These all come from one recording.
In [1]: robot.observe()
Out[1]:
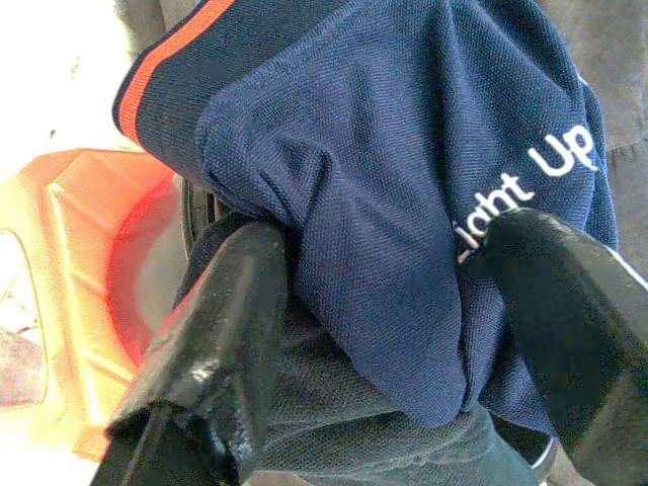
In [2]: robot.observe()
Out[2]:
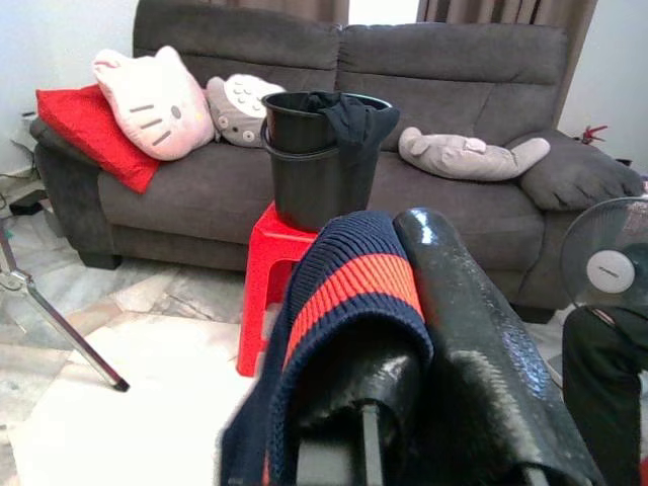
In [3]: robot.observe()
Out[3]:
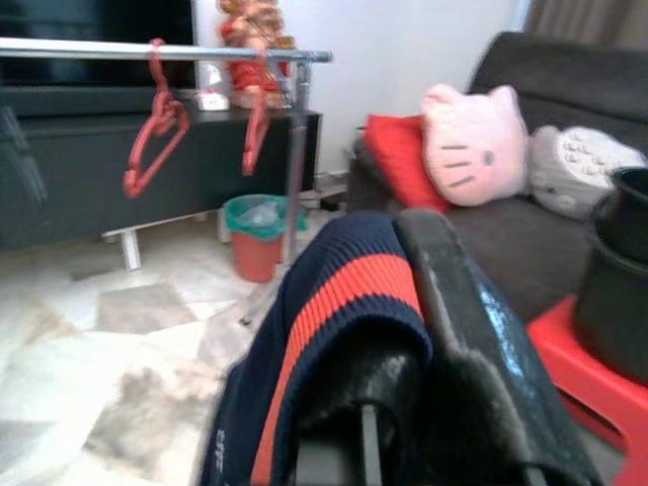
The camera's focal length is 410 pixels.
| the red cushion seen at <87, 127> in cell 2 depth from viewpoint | 117.2 centimetres |
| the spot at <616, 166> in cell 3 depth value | 111.7 centimetres |
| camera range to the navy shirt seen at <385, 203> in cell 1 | 9.9 centimetres |
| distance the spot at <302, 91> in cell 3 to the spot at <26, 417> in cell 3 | 96.8 centimetres |
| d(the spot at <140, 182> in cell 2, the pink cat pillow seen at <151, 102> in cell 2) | 24.1 centimetres |
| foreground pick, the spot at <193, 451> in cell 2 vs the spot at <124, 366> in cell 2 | The spot at <193, 451> in cell 2 |
